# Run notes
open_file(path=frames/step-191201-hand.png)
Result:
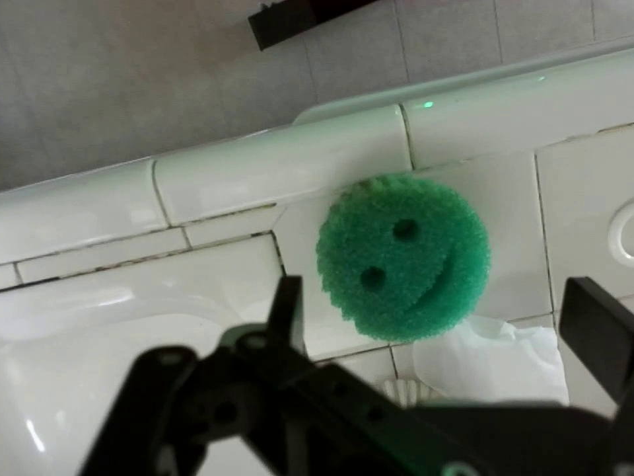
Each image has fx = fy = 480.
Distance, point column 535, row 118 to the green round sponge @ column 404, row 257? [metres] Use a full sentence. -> Taking depth into account, point column 535, row 118 and the green round sponge @ column 404, row 257 are 0.117 m apart.
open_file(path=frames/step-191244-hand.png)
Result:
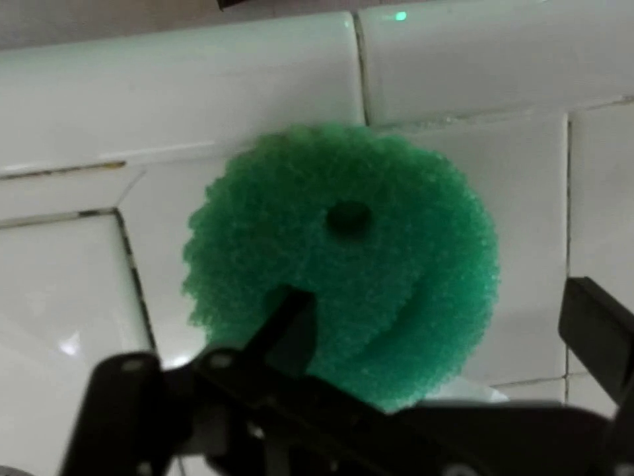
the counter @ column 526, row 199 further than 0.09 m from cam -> yes
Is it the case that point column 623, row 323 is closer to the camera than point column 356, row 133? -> yes
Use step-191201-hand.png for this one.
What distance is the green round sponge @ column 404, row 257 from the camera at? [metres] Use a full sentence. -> Seen from the camera, the green round sponge @ column 404, row 257 lies at a depth of 0.268 m.
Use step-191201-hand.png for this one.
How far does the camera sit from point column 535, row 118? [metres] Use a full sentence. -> The estimated depth of point column 535, row 118 from the camera is 0.283 m.
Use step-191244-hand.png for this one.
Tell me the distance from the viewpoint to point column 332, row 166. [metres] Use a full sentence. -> Point column 332, row 166 sits 0.141 m from the camera.
